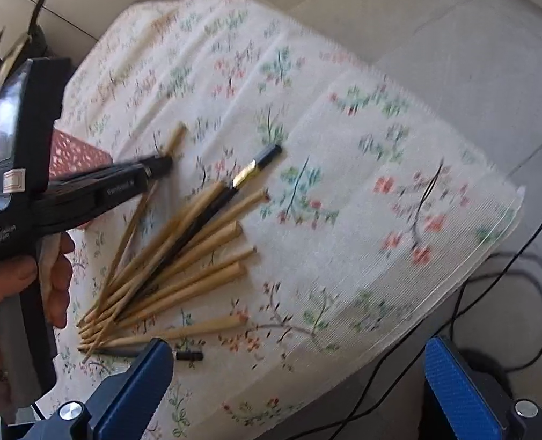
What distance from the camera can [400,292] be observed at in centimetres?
16.1

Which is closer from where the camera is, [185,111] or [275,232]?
[275,232]

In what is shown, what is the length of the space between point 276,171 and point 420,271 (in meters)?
0.11

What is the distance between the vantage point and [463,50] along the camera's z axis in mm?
429

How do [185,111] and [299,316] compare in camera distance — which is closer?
[299,316]

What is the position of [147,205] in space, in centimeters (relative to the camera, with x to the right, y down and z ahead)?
(-11.1, -1.4, 28.5)

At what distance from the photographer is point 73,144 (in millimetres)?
302

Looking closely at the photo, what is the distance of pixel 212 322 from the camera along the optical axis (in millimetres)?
210

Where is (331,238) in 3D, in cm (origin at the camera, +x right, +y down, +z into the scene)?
(3.5, 1.0, 18.8)

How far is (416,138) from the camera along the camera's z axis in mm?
175

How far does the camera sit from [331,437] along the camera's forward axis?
0.39 metres

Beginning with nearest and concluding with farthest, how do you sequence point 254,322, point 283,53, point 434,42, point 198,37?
point 254,322, point 283,53, point 198,37, point 434,42

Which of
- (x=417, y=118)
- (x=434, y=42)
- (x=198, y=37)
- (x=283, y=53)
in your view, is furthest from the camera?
(x=434, y=42)

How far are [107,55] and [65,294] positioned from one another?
0.44m

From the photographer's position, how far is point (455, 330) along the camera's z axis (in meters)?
0.35

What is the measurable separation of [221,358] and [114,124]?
310 mm

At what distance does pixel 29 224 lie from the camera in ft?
0.47

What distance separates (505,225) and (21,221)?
0.26 meters

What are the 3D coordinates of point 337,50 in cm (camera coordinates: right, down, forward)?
(4.9, -13.5, 23.3)

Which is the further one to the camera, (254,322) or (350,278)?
(254,322)

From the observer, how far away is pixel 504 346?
314 millimetres

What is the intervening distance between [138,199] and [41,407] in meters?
0.37

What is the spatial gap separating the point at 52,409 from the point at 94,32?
1.26 meters
